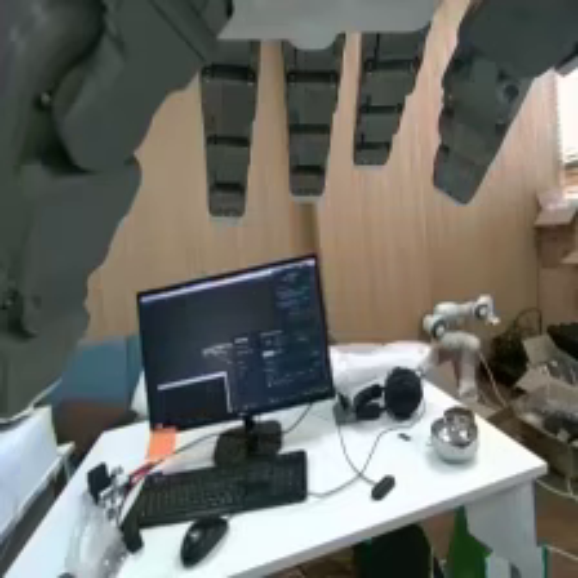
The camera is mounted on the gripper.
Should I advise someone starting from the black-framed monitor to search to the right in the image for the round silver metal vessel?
yes

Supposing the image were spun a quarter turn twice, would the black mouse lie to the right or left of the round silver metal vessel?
right

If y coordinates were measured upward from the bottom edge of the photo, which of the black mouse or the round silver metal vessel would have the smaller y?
the black mouse

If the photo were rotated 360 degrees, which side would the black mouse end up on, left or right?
left

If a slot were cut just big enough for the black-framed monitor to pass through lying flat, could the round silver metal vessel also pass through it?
yes

